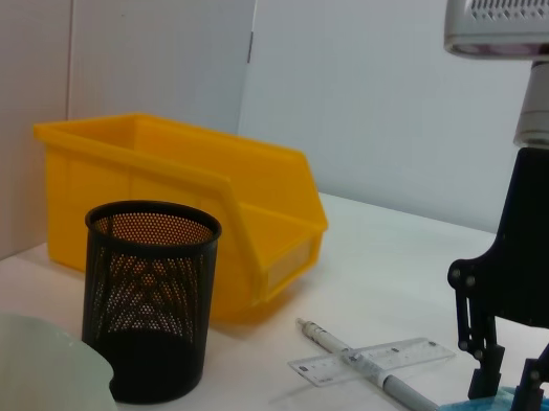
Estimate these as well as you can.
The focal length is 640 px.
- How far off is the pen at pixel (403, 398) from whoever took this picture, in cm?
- 42.4 cm
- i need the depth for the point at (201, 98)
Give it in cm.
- 82.2 cm
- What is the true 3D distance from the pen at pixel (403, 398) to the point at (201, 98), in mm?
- 511 mm
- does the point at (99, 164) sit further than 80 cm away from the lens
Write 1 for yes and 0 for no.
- 0
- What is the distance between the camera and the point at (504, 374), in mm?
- 491 mm
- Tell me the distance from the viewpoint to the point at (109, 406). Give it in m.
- 0.284 m
